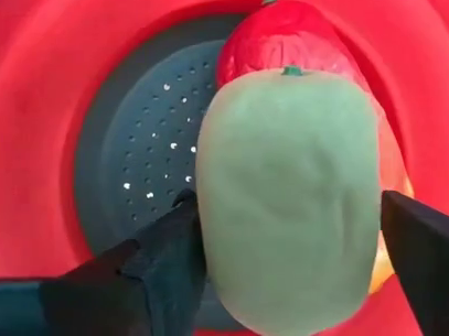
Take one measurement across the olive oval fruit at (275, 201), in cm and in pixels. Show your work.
Actual size: about 4.5 cm
Opposite edges: (199, 201), (377, 201)
Apparent size = 377 - 199 = 178 px
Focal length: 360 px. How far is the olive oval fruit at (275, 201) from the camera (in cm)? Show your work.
Depth = focal length * actual size / apparent size = 360 * 4.5 / 178 = 9.1 cm
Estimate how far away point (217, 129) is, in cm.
8.4
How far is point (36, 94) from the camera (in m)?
0.095
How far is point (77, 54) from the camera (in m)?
0.102
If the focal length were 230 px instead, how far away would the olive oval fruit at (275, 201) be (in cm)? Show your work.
Depth = focal length * actual size / apparent size = 230 * 4.5 / 178 = 5.8 cm
